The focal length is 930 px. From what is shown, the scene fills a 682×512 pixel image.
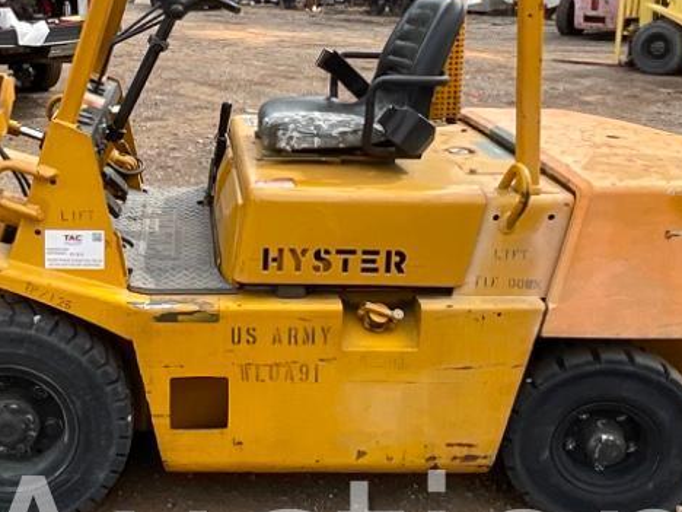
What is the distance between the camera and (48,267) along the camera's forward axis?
308 centimetres

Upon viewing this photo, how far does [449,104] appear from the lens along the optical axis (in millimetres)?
4239

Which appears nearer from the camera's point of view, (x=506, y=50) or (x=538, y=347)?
(x=538, y=347)

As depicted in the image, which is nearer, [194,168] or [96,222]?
[96,222]

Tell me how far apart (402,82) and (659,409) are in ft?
4.83

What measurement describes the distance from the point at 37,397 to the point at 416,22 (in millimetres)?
2012

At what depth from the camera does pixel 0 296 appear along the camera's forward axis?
315 cm

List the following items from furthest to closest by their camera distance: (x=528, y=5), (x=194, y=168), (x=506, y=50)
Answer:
(x=506, y=50), (x=194, y=168), (x=528, y=5)

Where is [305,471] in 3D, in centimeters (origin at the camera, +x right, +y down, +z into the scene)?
(-14, 80, 356)

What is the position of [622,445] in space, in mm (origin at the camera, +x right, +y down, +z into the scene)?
(978, 661, 3581)

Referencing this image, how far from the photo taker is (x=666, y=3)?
14.7 m

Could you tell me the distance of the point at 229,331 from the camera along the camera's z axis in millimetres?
3106

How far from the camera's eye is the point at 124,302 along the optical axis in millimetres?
3058

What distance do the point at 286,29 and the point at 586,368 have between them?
1900 centimetres

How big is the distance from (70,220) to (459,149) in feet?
5.00

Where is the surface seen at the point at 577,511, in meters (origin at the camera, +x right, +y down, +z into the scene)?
(0.83, 0.91, 3.63)

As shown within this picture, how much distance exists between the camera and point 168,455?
10.7 feet

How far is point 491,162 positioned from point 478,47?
1470 centimetres

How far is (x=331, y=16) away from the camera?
82.0 ft

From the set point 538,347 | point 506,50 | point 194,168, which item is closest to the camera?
point 538,347

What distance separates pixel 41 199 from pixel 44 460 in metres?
0.94

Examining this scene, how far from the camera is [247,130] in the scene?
3784mm

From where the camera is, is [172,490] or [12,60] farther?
[12,60]
